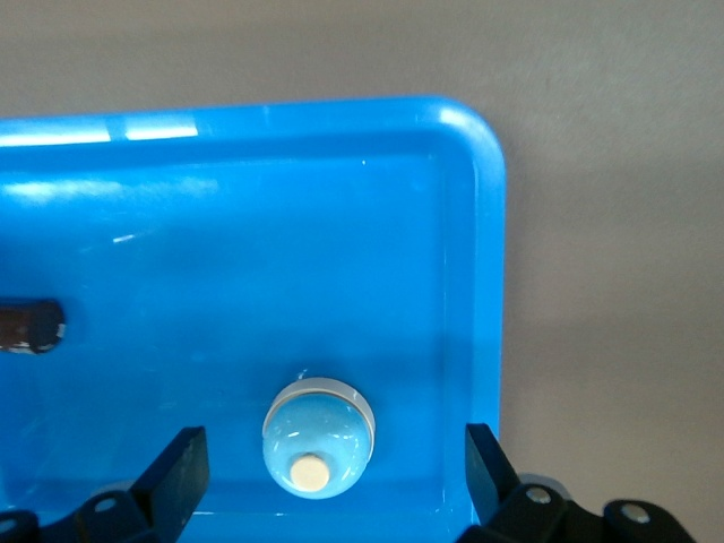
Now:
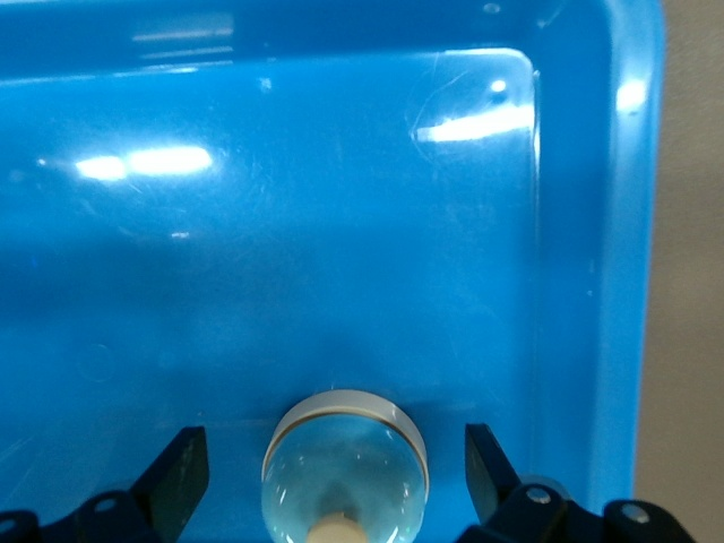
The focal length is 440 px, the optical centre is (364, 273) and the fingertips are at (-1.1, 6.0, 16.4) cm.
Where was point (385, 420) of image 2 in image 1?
[345, 398]
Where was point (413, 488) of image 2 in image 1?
[362, 444]
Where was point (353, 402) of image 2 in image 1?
[325, 385]
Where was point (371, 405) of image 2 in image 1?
[336, 388]
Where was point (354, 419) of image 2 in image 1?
[324, 397]
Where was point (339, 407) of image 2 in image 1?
[316, 389]
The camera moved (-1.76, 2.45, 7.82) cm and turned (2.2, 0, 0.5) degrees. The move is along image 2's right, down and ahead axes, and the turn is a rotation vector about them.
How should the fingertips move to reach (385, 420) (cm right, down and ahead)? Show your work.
Same point in image 1: (345, 398)
Lens distortion: small
With the camera's turn undone = (345, 398) rotated by (-2.2, 0, -0.5) degrees = (346, 417)
Disparity in x = 346 - 385 = -39 px
Pixels from centre = 346 - 364 = -18 px
Depth = (focal length * move right - pixels from centre * move ahead) / disparity = (440 * (-1.76) - (-18) * 7.82) / (-39) = (-774.4 - (-140.76)) / (-39) = -633.64 / (-39) = 16.2 cm
Right of the camera = (x - centre x) * depth / focal length = (385 - 364) * 16.2 / 440 = 0.8 cm
Down from the camera = (y - centre y) * depth / focal length = (420 - 273) * 16.2 / 440 = 5.4 cm
From the fingertips = (right, down, depth) - fingertips = (0.8, 5.4, 16.2) - (-1.1, 6.0, 16.4) = (1.9, -0.6, -0.2) cm
Is that point where the fingertips would close? yes
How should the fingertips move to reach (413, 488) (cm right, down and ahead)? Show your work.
Same point in image 1: (362, 444)
Lens distortion: small
With the camera's turn undone = (362, 444) rotated by (-2.2, 0, -0.5) degrees = (364, 464)
Disparity in x = 364 - 413 = -49 px
Pixels from centre = 364 - 364 = 0 px
Depth = (focal length * move right - pixels from centre * move ahead) / disparity = (440 * (-1.76) - 0 * 7.82) / (-49) = (-774.4 - 0) / (-49) = -774.4 / (-49) = 15.8 cm
Right of the camera = (x - centre x) * depth / focal length = (413 - 364) * 15.8 / 440 = 1.8 cm
Down from the camera = (y - centre y) * depth / focal length = (488 - 273) * 15.8 / 440 = 7.7 cm
From the fingertips = (right, down, depth) - fingertips = (1.8, 7.7, 15.8) - (-1.1, 6.0, 16.4) = (2.9, 1.7, -0.6) cm
Is that point where the fingertips would close? maybe
